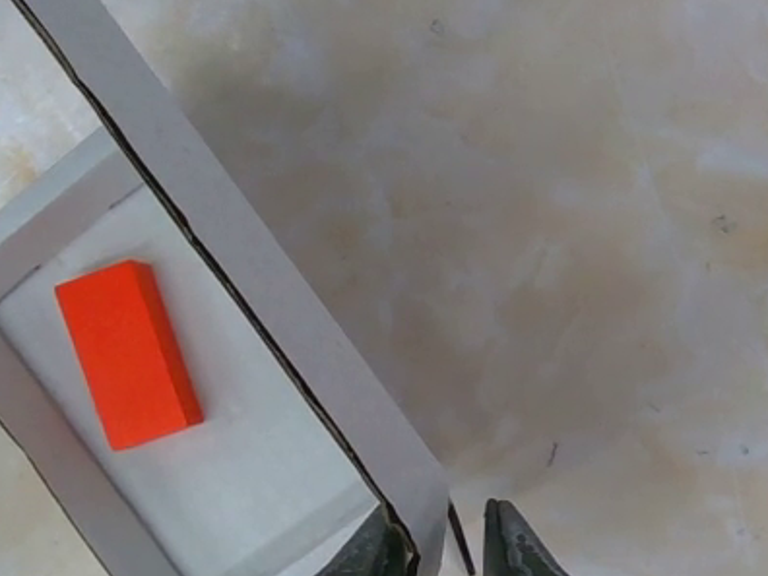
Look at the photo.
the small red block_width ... 26 mm.
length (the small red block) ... 50 mm.
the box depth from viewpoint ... 253 mm.
